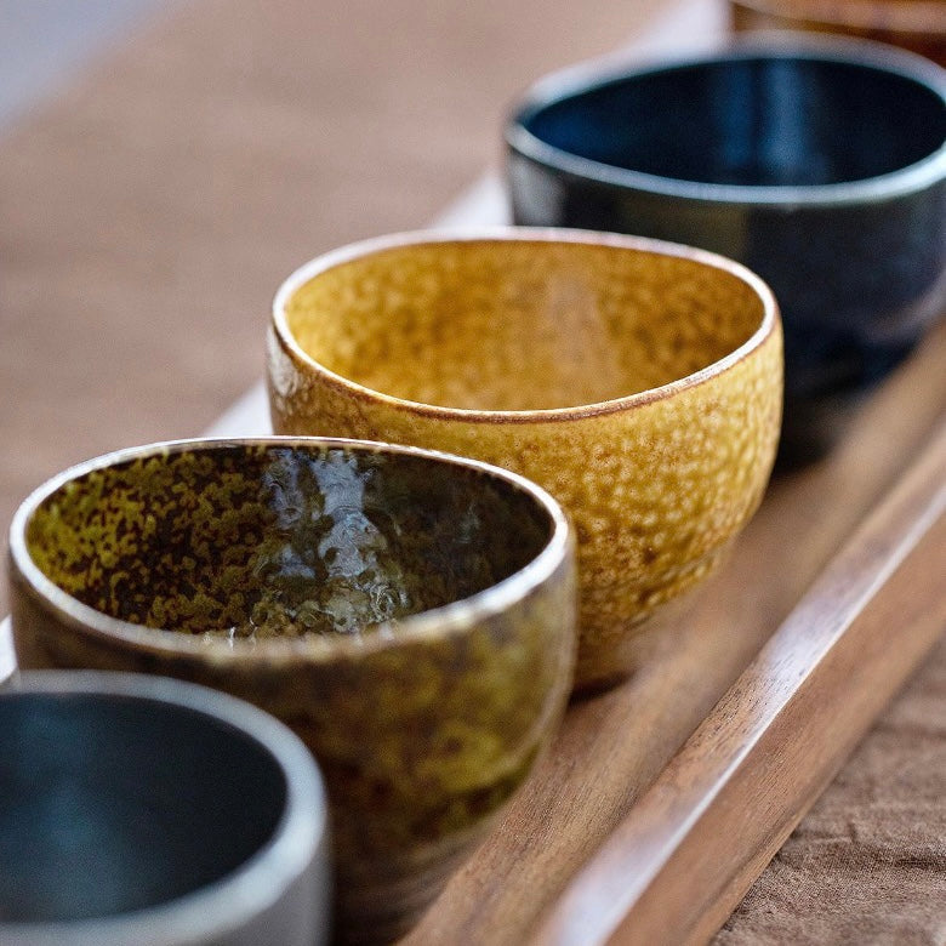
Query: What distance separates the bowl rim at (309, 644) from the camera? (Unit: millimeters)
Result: 402
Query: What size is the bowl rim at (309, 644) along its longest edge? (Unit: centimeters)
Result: 9.0
